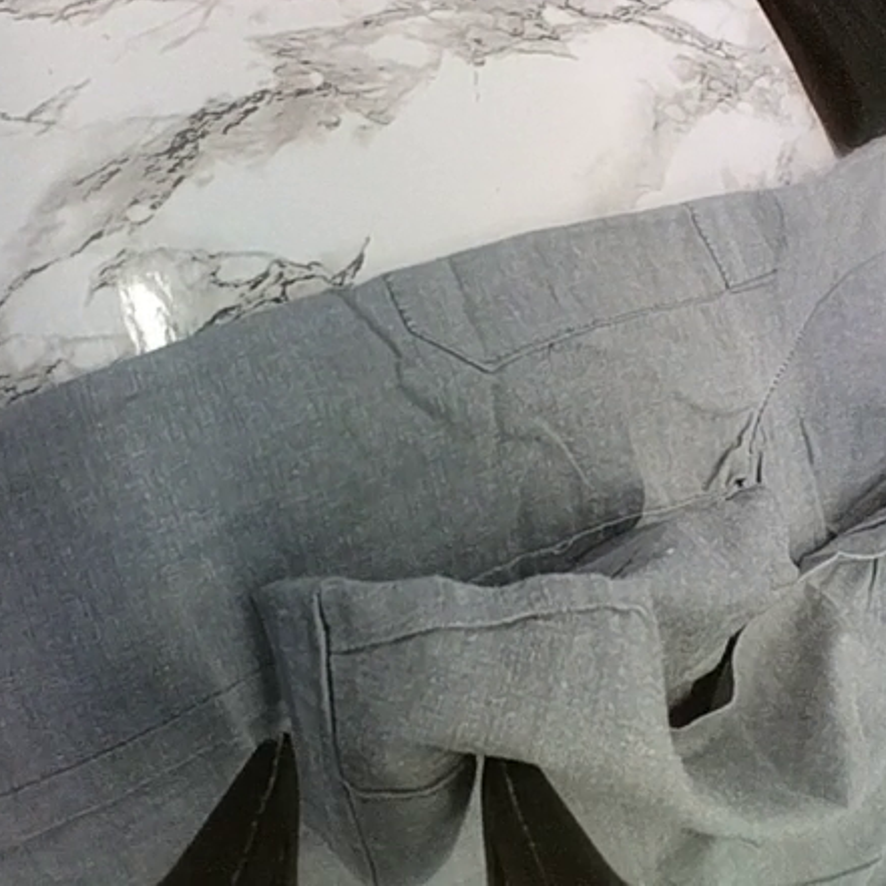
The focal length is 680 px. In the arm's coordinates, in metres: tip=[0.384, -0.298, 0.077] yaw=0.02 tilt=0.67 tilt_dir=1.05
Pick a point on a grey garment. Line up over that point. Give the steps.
Grey garment: at (445, 513)
Spot straight below the gripper: (296, 680)
Error right in the picture ≈ 0.039 m
Error up in the picture ≈ 0.039 m
Picture right, in the arm's axes = (cos(yaw), sin(yaw)) = (cos(0.02), sin(0.02)) = (1.000, 0.020)
Picture up, in the arm's axes = (-sin(yaw), cos(yaw)) = (-0.020, 1.000)
Move = error right * picture right + error up * picture up = 0.039 * (1.000, 0.020) + 0.039 * (-0.020, 1.000) = (0.038, 0.040) m
Goal = tip + move = (0.384, -0.298) + (0.038, 0.040) = (0.422, -0.258) m
Distance to move = sqrt(0.038^2 + 0.040^2) = 0.055 m
Lined up to begin with (within 0.02 m)? 0.055 >= 0.02, so no
